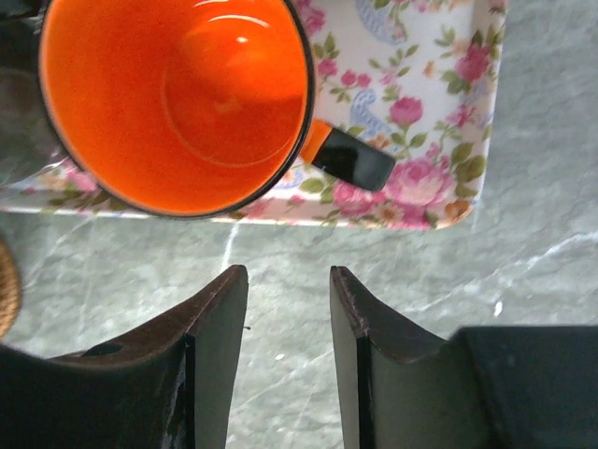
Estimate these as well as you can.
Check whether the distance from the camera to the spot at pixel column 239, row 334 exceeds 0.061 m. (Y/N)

Y

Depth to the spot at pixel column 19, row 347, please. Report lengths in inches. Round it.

The depth of the spot at pixel column 19, row 347 is 10 in.

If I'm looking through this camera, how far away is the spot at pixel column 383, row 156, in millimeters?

The distance between the lens and the spot at pixel column 383, row 156 is 141 mm.

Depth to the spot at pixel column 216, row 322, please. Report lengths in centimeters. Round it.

The camera is separated from the spot at pixel column 216, row 322 by 10 cm.

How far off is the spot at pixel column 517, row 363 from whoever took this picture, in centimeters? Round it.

The range from the camera to the spot at pixel column 517, row 363 is 3 cm.

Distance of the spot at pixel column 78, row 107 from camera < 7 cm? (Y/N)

N

